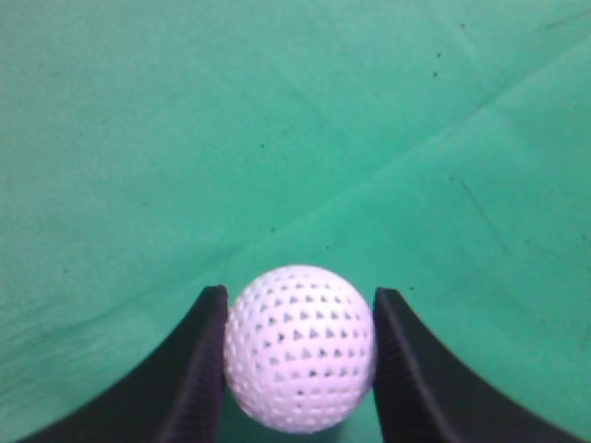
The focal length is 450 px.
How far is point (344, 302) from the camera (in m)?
0.107
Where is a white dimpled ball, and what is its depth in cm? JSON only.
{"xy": [300, 339], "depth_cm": 10.1}
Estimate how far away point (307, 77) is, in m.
0.150
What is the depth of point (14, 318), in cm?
14.8
